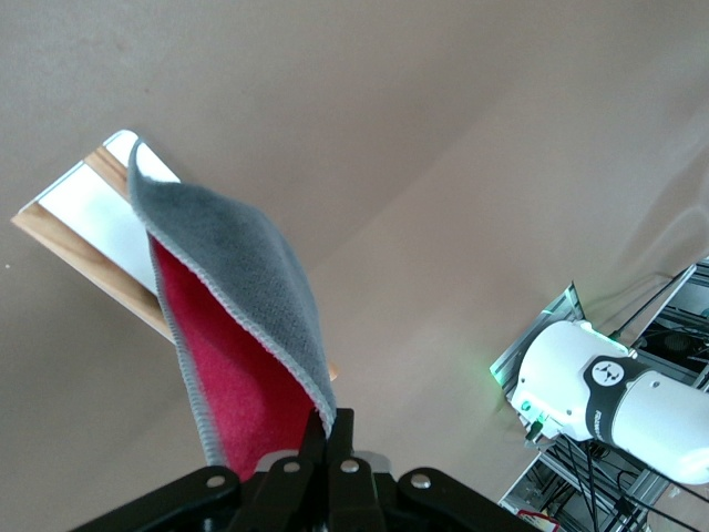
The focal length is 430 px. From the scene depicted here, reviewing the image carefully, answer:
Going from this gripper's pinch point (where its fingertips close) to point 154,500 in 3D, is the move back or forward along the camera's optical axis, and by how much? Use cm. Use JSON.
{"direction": "back", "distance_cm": 6.3}

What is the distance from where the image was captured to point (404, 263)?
0.496 metres

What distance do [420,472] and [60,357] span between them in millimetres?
353

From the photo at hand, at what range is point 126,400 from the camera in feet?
1.260

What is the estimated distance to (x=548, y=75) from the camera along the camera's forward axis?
1.728 feet

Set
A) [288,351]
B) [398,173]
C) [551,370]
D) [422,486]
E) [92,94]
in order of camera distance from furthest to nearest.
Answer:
[551,370] → [398,173] → [92,94] → [288,351] → [422,486]

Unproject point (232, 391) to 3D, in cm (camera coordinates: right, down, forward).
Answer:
(-4.9, 4.8, 16.8)

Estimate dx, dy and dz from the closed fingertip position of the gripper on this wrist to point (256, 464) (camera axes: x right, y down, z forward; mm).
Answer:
(-27, 9, -7)

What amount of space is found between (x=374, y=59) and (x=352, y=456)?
0.385 m

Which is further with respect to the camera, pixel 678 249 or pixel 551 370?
pixel 678 249

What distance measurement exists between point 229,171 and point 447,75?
0.830ft

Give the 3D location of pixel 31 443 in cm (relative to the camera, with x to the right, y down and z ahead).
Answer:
(-27.2, 14.4, 35.5)

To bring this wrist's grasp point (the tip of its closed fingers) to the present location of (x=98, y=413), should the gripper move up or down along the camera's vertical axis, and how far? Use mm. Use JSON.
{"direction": "down", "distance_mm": 64}

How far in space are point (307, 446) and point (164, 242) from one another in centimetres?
9.9

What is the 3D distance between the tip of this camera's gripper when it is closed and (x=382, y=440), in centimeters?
42.6

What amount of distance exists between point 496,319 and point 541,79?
1.034 feet

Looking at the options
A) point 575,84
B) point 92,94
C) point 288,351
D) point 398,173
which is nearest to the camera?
point 288,351

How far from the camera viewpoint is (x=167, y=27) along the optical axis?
324mm

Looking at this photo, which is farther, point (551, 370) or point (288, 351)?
point (551, 370)

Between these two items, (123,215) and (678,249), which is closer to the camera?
(123,215)

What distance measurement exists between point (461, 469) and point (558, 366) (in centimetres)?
21.8

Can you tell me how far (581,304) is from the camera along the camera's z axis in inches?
27.40

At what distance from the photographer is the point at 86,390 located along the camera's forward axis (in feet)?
1.198

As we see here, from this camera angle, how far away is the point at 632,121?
0.630m

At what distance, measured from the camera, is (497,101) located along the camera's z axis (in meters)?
0.499

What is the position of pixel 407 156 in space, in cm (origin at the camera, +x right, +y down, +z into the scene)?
(5.3, -12.2, 45.9)

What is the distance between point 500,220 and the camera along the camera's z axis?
0.552 meters
